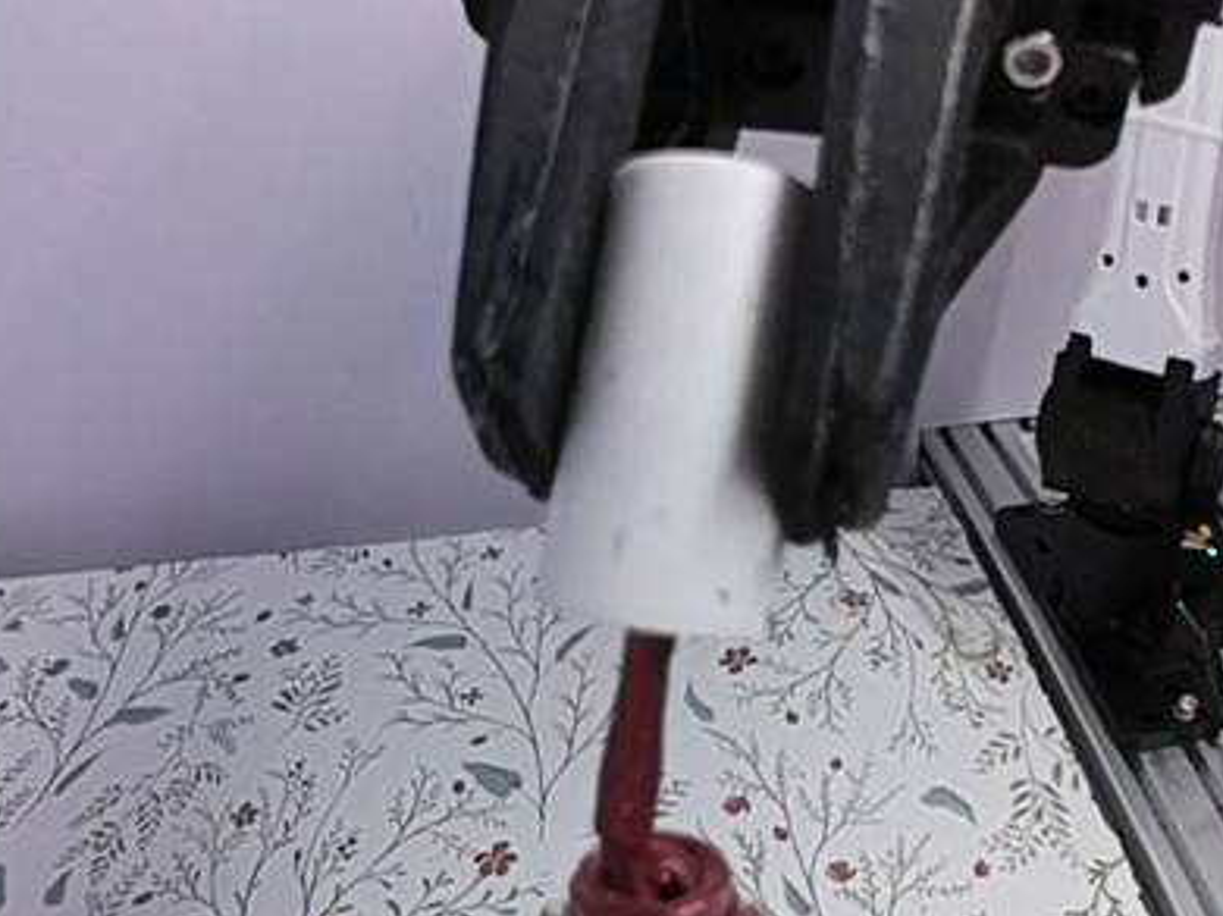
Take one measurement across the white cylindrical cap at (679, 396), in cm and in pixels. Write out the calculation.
Real size: about 3.0 cm
Edges: (653, 633), (707, 153)
Size in pixels = sqrt((707 - 653)^2 + (633 - 153)^2) = 483 px
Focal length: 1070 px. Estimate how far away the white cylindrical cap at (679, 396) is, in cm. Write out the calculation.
Depth = focal length * real size / size in pixels = 1070 * 3.0 / 483 = 6.6 cm
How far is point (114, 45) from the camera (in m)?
0.545
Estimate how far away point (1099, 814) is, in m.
0.409
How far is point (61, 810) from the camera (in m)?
0.461
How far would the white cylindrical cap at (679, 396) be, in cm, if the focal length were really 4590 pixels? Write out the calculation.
Depth = focal length * real size / size in pixels = 4590 * 3.0 / 483 = 28.5 cm
